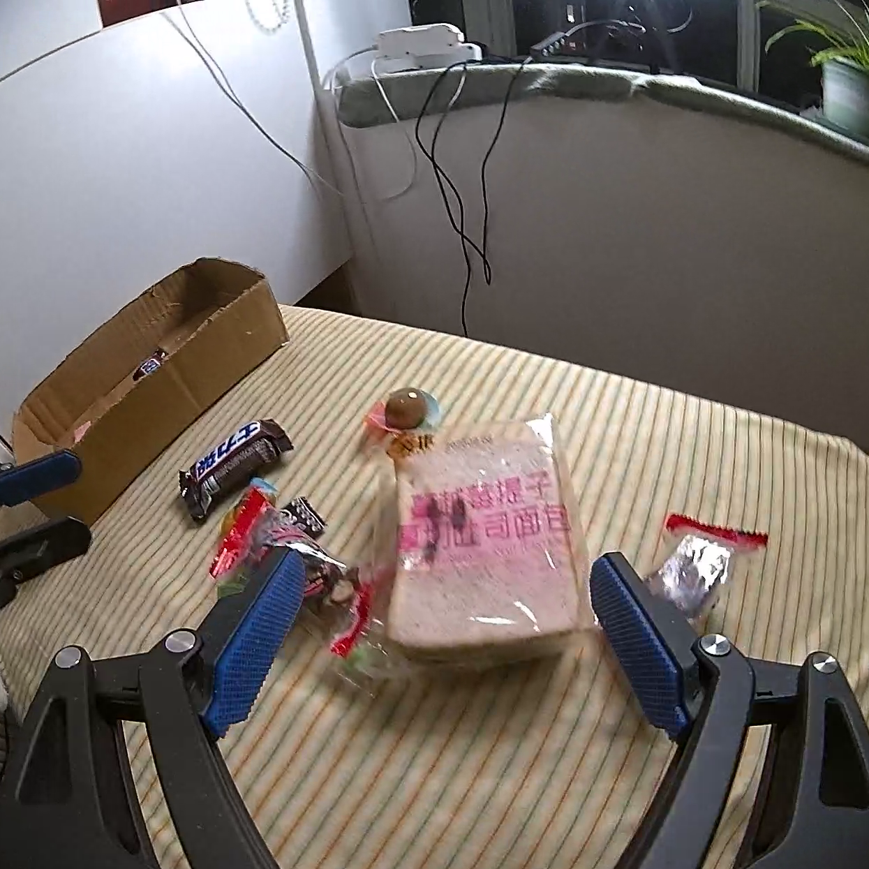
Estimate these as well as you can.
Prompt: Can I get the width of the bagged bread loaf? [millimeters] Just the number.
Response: 77

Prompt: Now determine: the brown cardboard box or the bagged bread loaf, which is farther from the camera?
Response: brown cardboard box

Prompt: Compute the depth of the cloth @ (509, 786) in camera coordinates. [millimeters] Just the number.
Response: 132

